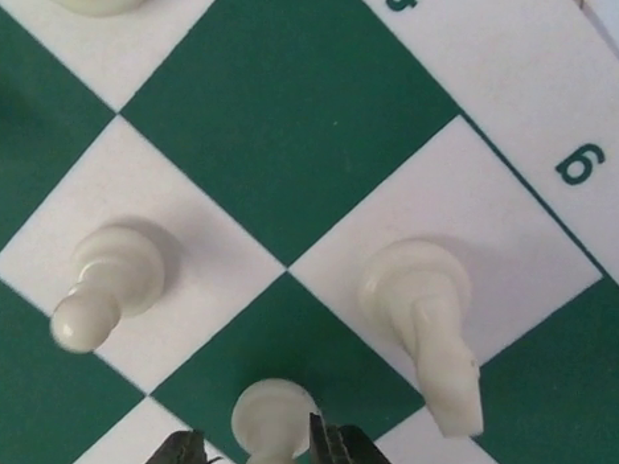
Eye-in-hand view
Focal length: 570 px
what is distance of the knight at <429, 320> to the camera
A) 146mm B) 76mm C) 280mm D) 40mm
B)
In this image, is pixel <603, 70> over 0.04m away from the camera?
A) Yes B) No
A)
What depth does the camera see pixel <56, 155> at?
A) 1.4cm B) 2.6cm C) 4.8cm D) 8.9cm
D)
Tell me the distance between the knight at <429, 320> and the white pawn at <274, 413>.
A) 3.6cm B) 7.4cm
A)
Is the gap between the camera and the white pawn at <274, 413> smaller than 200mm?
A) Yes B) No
A)
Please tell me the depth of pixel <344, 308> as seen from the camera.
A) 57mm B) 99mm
B)
